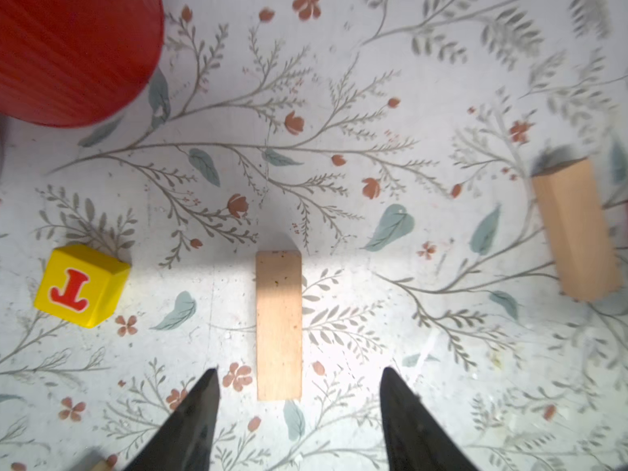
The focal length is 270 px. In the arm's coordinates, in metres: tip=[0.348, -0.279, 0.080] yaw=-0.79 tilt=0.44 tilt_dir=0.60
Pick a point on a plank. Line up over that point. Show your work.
Plank: at (278, 264)
Going straight down, the gripper lands at: (288, 326)
Gap right in the picture ≈ -0.005 m
Gap up in the picture ≈ 0.032 m
Picture right, in the arm's axes = (cos(yaw), sin(yaw)) = (cos(-0.79), sin(-0.79)) = (0.704, -0.710)
Picture up, in the arm's axes = (-sin(yaw), cos(yaw)) = (0.710, 0.704)
Move = gap right × picture right + gap up × picture up = -0.005 × (0.704, -0.710) + 0.032 × (0.710, 0.704) = (0.019, 0.026) m
Target = tip + move = (0.348, -0.279) + (0.019, 0.026) = (0.367, -0.253) m
Length of the move = √(0.019² + 0.026²) = 0.032 m
Lined up already (within 0.02 m)? 0.032 ≥ 0.02, so no
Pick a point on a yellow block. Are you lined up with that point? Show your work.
Yellow block: at (84, 278)
Going straight down, the gripper lands at: (288, 326)
Gap right in the picture ≈ -0.099 m
Gap up in the picture ≈ 0.028 m
Picture right, in the arm's axes = (cos(yaw), sin(yaw)) = (cos(-0.79), sin(-0.79)) = (0.704, -0.710)
Picture up, in the arm's axes = (-sin(yaw), cos(yaw)) = (0.710, 0.704)
Move = gap right × picture right + gap up × picture up = -0.099 × (0.704, -0.710) + 0.028 × (0.710, 0.704) = (-0.050, 0.090) m
Target = tip + move = (0.348, -0.279) + (-0.050, 0.090) = (0.298, -0.189) m
Length of the move = √((-0.050)² + 0.090²) = 0.103 m
Lined up (within 0.02 m)? 0.103 ≥ 0.02, so no
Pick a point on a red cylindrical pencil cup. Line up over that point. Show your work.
Red cylindrical pencil cup: at (49, 54)
Going straight down, the gripper lands at: (288, 326)
Gap right in the picture ≈ -0.089 m
Gap up in the picture ≈ 0.111 m
Picture right, in the arm's axes = (cos(yaw), sin(yaw)) = (cos(-0.79), sin(-0.79)) = (0.704, -0.710)
Picture up, in the arm's axes = (-sin(yaw), cos(yaw)) = (0.710, 0.704)
Move = gap right × picture right + gap up × picture up = -0.089 × (0.704, -0.710) + 0.111 × (0.710, 0.704) = (0.016, 0.141) m
Target = tip + move = (0.348, -0.279) + (0.016, 0.141) = (0.364, -0.138) m
Length of the move = √(0.016² + 0.141²) = 0.142 m
Lined up already (within 0.02 m)? 0.142 ≥ 0.02, so no
